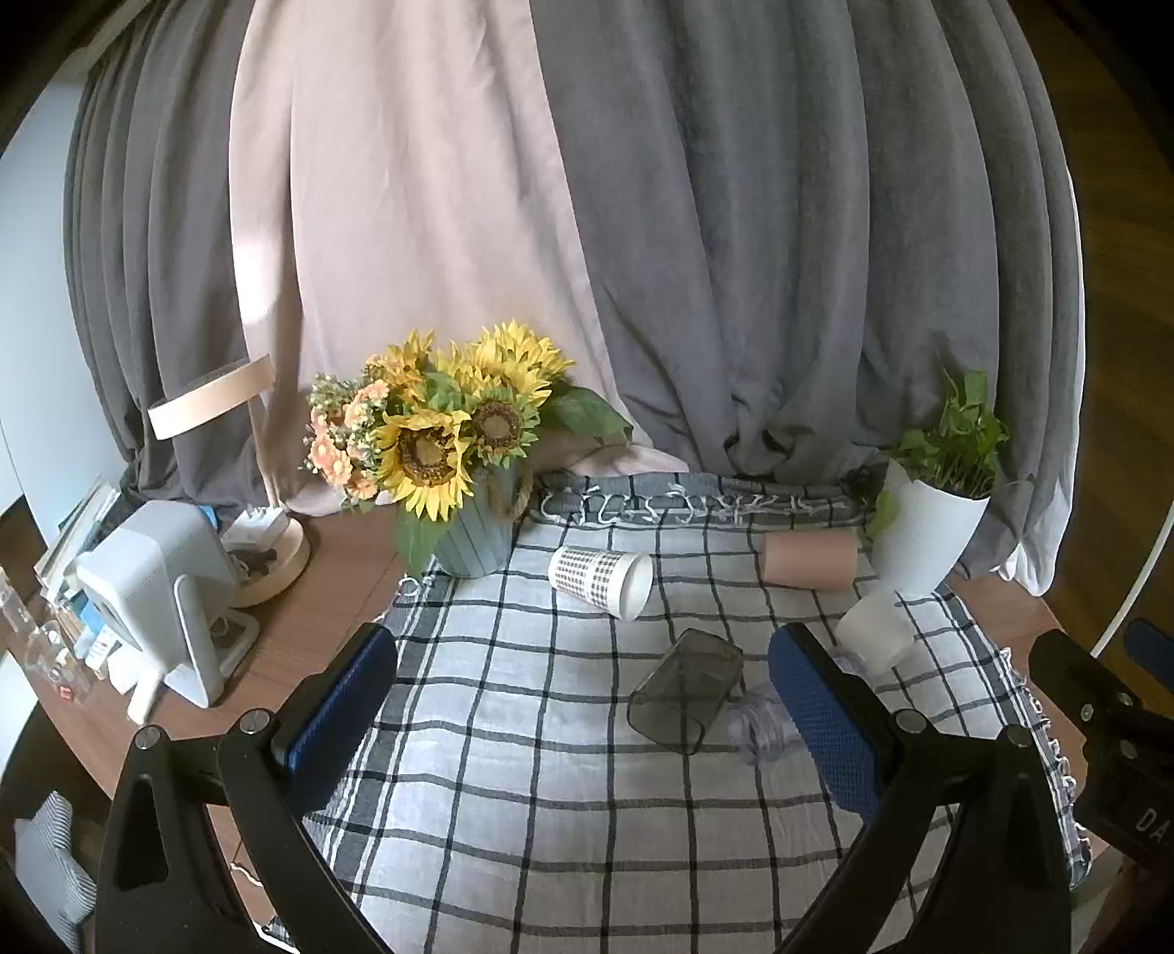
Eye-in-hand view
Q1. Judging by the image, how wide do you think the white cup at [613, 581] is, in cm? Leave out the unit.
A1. 5.5

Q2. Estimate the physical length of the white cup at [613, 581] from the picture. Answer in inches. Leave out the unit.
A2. 4.2

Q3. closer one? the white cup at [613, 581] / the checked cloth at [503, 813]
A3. checked cloth

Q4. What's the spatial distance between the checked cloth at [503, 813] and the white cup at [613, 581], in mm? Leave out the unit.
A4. 233

